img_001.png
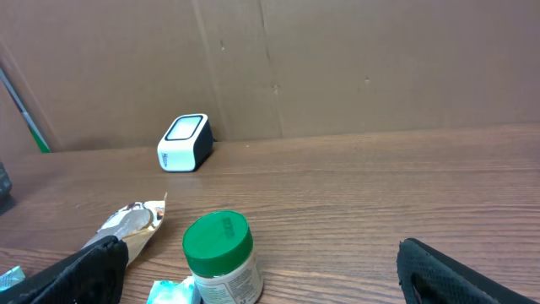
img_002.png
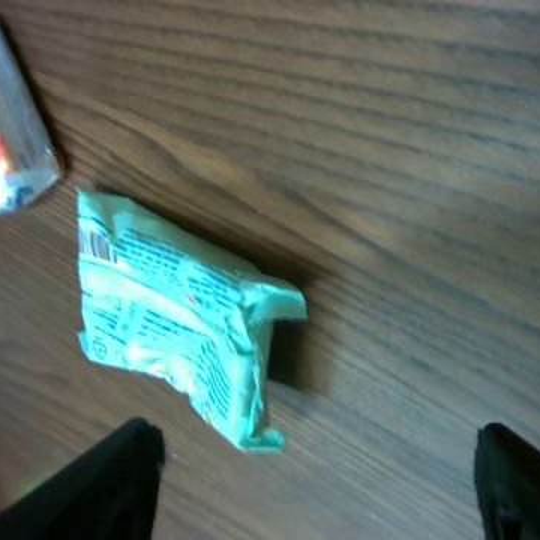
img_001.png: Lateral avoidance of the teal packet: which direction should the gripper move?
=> Right.
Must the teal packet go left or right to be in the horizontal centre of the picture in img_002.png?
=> Right.
